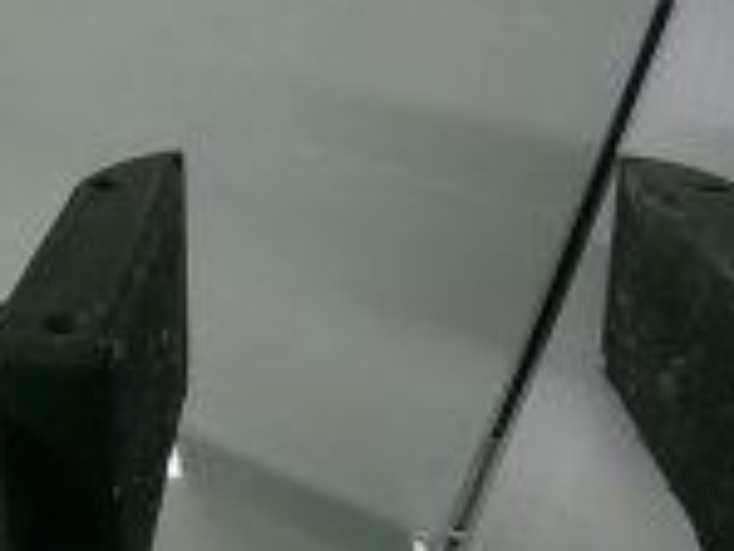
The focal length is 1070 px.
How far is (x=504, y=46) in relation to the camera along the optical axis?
0.131 metres

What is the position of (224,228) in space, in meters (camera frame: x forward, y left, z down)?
(0.144, 0.019, -0.006)

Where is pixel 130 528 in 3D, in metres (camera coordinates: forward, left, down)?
(0.075, 0.016, 0.017)

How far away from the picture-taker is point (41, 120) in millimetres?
160

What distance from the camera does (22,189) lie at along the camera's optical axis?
16.0 centimetres

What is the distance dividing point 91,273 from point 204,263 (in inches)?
2.64

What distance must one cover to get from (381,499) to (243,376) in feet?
0.079

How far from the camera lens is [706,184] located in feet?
0.283

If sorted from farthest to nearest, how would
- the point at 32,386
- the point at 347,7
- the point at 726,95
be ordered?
the point at 347,7 → the point at 726,95 → the point at 32,386

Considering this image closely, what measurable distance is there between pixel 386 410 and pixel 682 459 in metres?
0.053

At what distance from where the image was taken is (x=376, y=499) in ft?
0.430

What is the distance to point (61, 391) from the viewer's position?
69 millimetres

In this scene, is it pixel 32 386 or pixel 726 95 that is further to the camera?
pixel 726 95

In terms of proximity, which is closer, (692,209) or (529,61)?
(692,209)

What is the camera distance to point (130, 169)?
0.095 m

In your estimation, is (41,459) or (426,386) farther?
(426,386)

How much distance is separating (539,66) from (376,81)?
0.070ft

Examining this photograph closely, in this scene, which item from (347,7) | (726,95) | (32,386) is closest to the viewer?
(32,386)

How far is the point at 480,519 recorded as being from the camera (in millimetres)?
126

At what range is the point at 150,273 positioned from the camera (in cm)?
8.2

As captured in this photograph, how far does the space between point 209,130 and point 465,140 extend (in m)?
0.038

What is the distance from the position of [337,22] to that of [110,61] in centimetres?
3.7

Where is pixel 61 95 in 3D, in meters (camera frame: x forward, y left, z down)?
(0.159, 0.047, -0.027)
